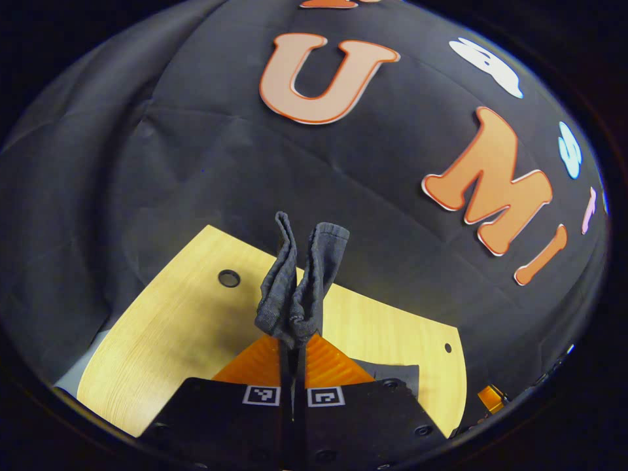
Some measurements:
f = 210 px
> How far off is the point at column 406, row 240 from whoever took this picture? Roughly is fine. Don't use digits.
Five hundred five millimetres.
> I need to know: is the point at column 441, row 154 nearer the camera than the point at column 445, row 310 is? Yes or no?
Yes.
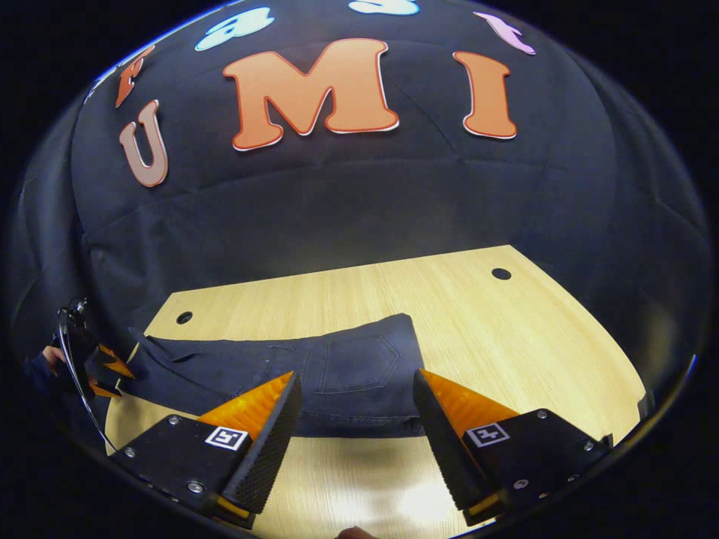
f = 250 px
> How far off is the table near column 529, row 337 from whoever took this picture? Roughly is fine. Don't use digits.
Three hundred forty-six millimetres.
> I need to know: is the point at column 153, row 355 nearer the camera than the point at column 338, row 268 is? Yes or no?
Yes.
